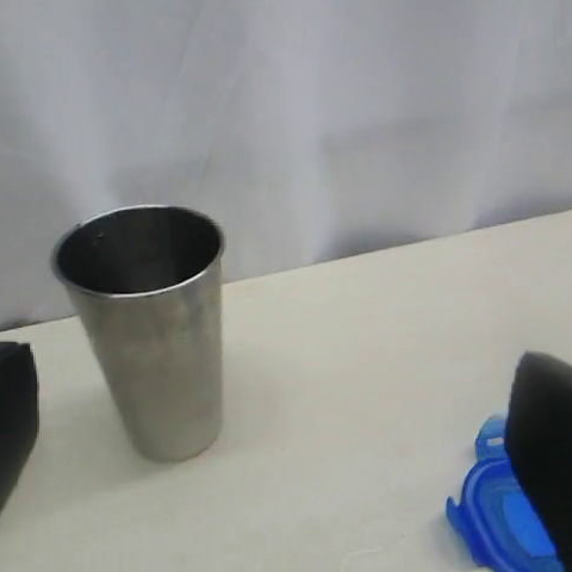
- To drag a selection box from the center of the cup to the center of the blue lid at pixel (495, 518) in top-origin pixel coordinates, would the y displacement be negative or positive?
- Positive.
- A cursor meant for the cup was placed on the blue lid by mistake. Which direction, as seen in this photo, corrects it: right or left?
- Left.
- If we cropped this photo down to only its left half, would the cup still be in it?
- Yes.
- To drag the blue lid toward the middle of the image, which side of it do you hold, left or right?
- Left.
